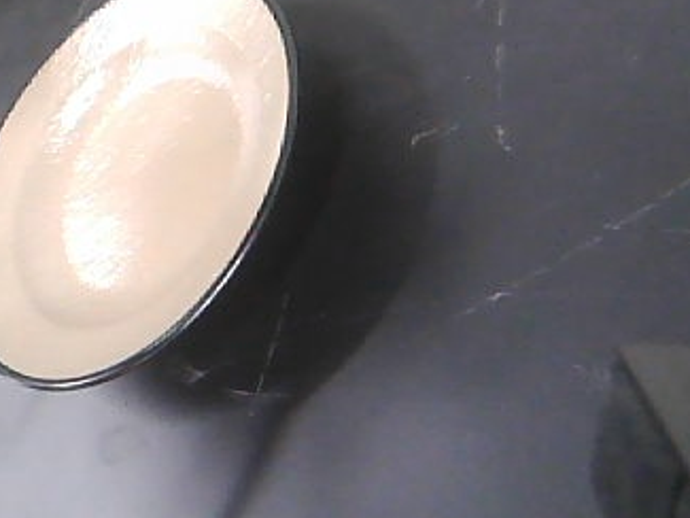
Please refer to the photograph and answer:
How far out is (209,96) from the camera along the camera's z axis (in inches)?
19.74

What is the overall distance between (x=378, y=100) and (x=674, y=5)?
0.135 m

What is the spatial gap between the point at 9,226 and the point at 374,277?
0.674 feet

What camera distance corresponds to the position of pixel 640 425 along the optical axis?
11.1cm

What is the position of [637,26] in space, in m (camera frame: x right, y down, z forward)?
(0.117, -0.094, 0.426)

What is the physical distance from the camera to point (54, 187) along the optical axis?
0.540 m

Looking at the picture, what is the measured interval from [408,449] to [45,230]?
0.229 meters

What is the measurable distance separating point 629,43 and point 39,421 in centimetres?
33.3

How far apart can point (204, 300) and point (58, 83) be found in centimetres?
20.3

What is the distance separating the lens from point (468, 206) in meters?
0.437

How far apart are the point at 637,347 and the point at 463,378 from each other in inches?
11.60

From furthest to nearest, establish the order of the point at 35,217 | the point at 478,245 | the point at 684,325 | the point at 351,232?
the point at 35,217 → the point at 351,232 → the point at 478,245 → the point at 684,325

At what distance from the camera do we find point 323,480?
1.398 feet

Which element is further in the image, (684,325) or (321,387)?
(321,387)

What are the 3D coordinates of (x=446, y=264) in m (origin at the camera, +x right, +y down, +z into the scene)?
(0.041, 0.002, 0.432)

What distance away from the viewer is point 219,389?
0.474m

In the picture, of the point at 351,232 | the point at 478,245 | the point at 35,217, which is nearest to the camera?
the point at 478,245

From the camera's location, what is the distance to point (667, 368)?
0.374 feet

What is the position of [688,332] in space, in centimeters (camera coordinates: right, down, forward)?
(11.4, 2.4, 36.9)

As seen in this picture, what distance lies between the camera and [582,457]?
0.373 meters

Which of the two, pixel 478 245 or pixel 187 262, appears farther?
pixel 187 262

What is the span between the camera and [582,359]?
38.6 centimetres

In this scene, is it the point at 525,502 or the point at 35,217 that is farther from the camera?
the point at 35,217
